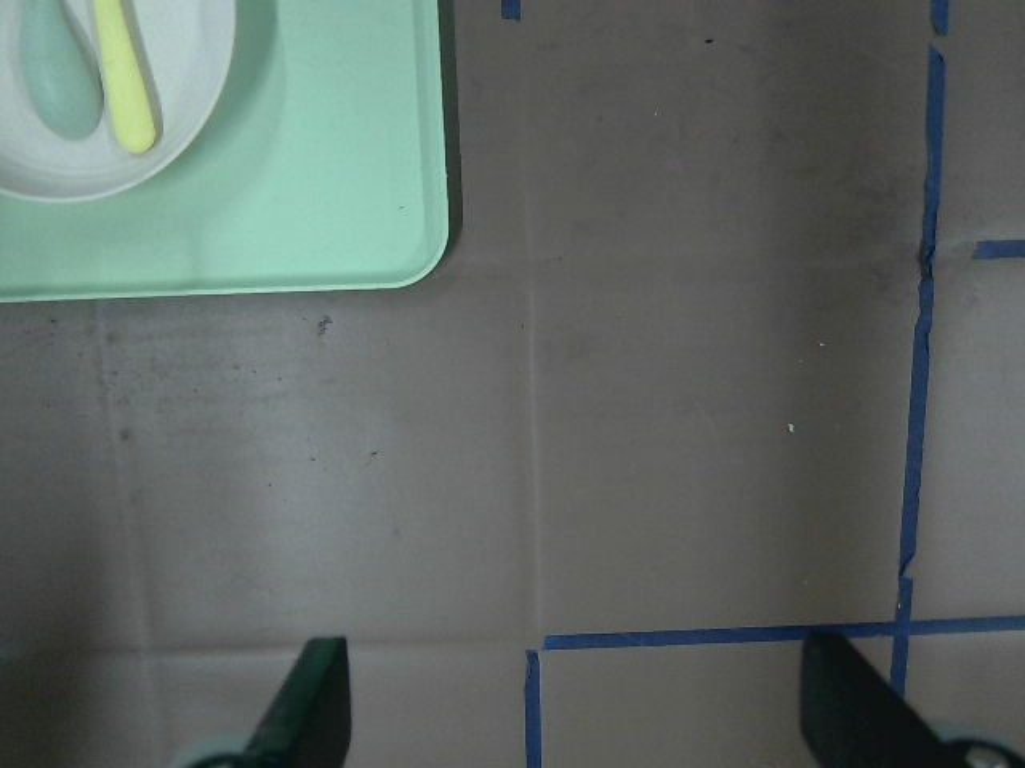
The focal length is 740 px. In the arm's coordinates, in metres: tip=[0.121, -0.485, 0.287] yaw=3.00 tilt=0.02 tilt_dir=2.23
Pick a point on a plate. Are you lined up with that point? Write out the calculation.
Plate: at (186, 36)
Where the gripper would land: (532, 424)
Gap right in the image ~ -0.184 m
Gap up in the image ~ 0.224 m
Image right, in the arm's axes = (cos(yaw), sin(yaw)) = (cos(3.00), sin(3.00)) = (-0.990, 0.141)
Image up, in the arm's axes = (-sin(yaw), cos(yaw)) = (-0.141, -0.990)
Move = gap right * image right + gap up * image up = -0.184 * (-0.990, 0.141) + 0.224 * (-0.141, -0.990) = (0.151, -0.248) m
New position = tip + move = (0.121, -0.485) + (0.151, -0.248) = (0.272, -0.733) m
Distance to move = sqrt(0.151**2 + (-0.248)**2) = 0.290 m
Lined up (within 0.02 m)? 0.290 >= 0.02, so no
